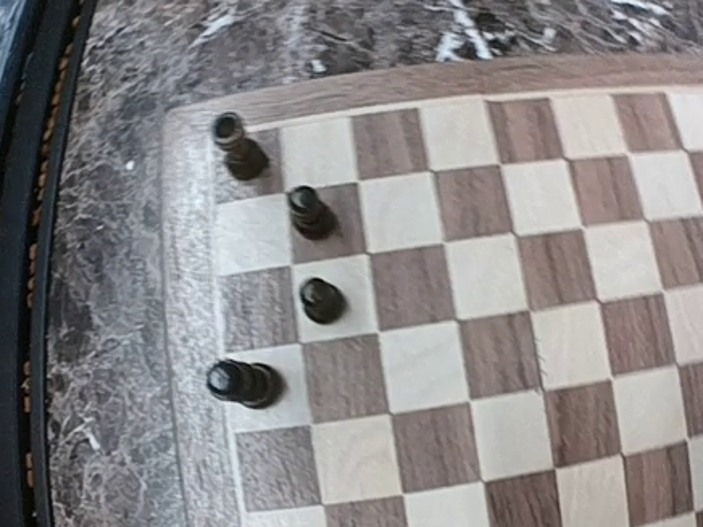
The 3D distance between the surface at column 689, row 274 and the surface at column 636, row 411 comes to 6.2 centimetres.
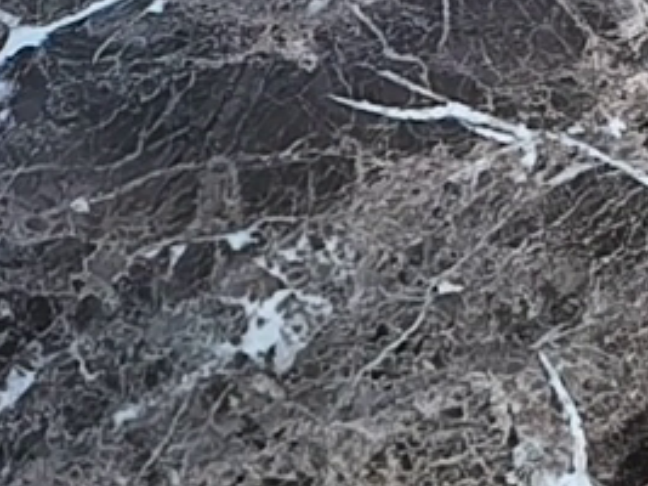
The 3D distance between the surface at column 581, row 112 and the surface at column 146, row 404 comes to 20.0 centimetres.
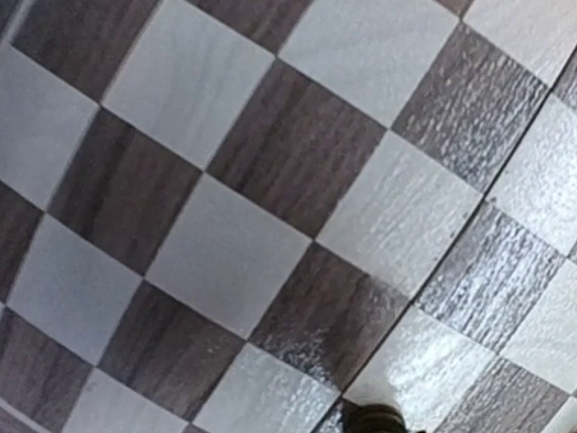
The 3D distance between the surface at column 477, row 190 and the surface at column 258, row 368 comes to 6.9 centimetres.
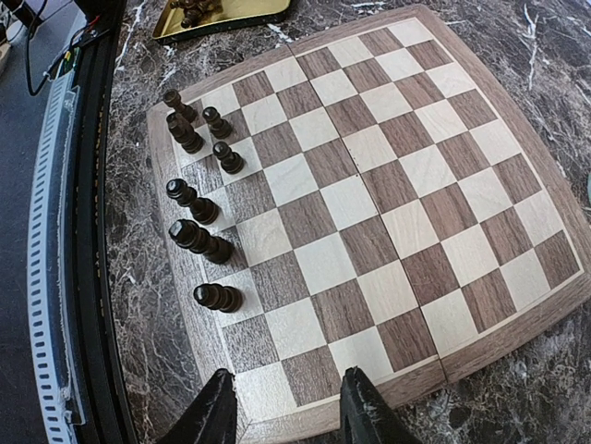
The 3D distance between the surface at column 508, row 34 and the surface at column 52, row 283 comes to 54.6 centimetres.
